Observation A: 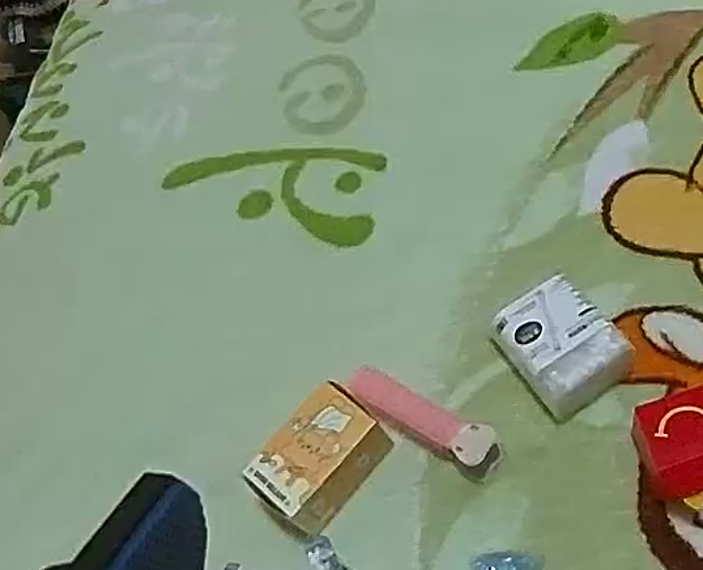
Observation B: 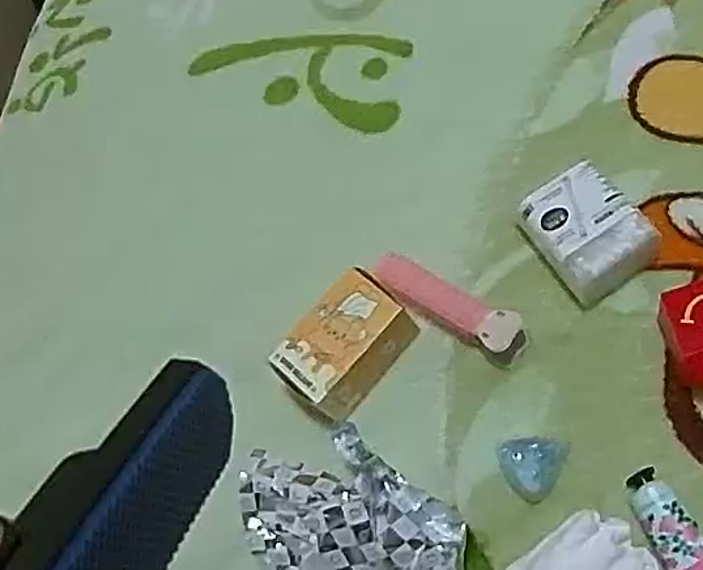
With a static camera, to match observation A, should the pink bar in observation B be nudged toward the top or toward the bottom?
toward the bottom
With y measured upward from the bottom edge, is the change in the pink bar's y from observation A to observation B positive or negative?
positive
